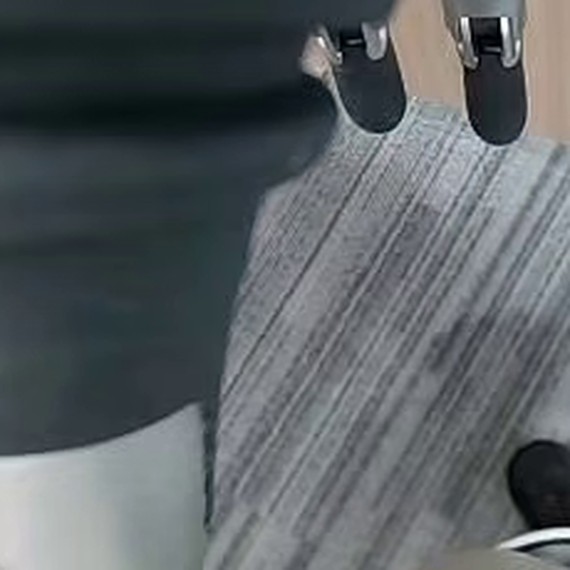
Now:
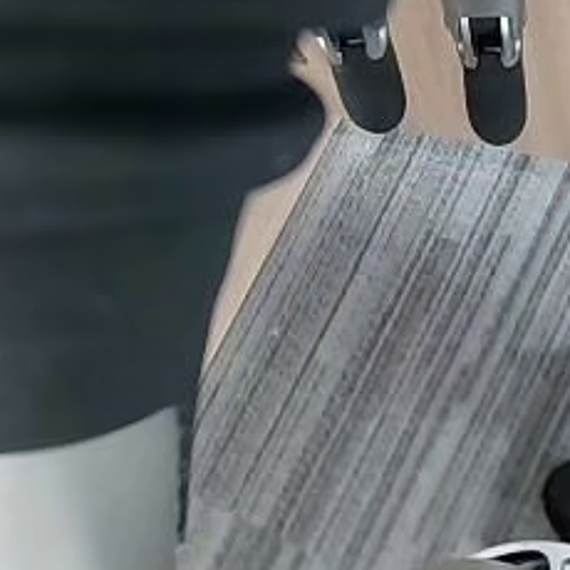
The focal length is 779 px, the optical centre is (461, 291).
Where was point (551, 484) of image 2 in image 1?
[516, 462]
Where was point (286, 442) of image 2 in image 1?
[246, 399]
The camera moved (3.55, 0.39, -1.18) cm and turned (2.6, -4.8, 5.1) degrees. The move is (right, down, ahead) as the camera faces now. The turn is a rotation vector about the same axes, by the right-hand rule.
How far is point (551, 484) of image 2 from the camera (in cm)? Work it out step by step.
In image 1: (516, 462)
Lens distortion: small
With the camera's turn undone = (516, 462) rotated by (-2.6, 4.8, -5.1) degrees = (600, 493)
Disparity in x = 600 − 551 = 49 px
Pixels from centre = 600 − 461 = 139 px
Depth = (focal length × move right − pixels from centre × move ahead) / disparity = (779 × 3.55 − 139 × (-1.18)) / 49 = (2765.45 − (-164.02)) / 49 = 2929.47 / 49 = 59.8 cm
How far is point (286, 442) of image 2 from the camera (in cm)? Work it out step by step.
In image 1: (246, 399)
Lens distortion: small
With the camera's turn undone = (246, 399) rotated by (-2.6, 4.8, -5.1) degrees = (325, 449)
Disparity in x = 325 − 286 = 39 px
Pixels from centre = 325 − 461 = -136 px
Depth = (focal length × move right − pixels from centre × move ahead) / disparity = (779 × 3.55 − (-136) × (-1.18)) / 39 = (2765.45 − 160.48) / 39 = 2604.97 / 39 = 66.8 cm
